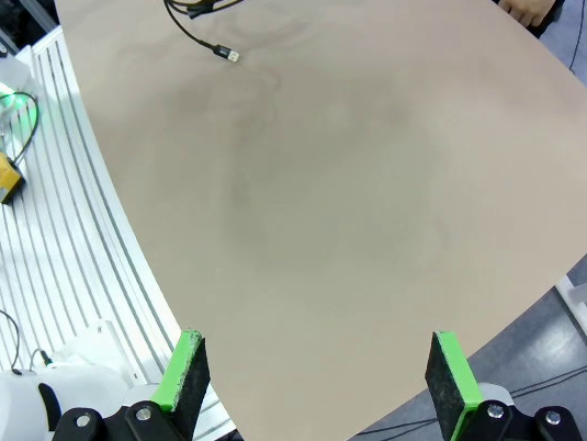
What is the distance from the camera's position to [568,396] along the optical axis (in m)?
1.007

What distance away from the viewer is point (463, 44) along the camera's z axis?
0.461 m

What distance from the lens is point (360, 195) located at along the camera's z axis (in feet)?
1.354

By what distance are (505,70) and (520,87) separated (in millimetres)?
30

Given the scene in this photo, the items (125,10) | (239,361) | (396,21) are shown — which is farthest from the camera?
(125,10)

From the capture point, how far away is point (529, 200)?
0.382 metres

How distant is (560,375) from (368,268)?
114.5cm

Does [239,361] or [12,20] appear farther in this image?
[12,20]

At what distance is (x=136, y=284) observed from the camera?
22.74 inches

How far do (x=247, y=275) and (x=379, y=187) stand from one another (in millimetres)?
166

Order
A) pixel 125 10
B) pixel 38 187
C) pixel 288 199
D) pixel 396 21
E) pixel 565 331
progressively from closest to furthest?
pixel 288 199
pixel 396 21
pixel 125 10
pixel 38 187
pixel 565 331

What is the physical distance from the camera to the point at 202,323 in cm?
39.4

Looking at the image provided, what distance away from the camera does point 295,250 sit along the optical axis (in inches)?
15.90

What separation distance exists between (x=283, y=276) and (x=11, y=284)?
0.583m

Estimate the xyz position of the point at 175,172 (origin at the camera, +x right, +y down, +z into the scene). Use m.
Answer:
(-0.141, -0.058, 0.457)

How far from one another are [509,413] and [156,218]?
42.0 centimetres

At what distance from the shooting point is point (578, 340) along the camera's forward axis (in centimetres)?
106.4

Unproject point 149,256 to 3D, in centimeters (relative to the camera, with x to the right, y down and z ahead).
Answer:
(-16.3, 3.9, 42.8)

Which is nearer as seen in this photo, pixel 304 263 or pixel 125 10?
pixel 304 263

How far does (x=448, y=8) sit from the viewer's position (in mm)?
486

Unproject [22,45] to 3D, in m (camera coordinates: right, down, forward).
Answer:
(-1.558, -1.027, 1.740)

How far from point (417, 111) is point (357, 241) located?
17.4cm

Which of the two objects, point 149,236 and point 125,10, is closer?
point 149,236
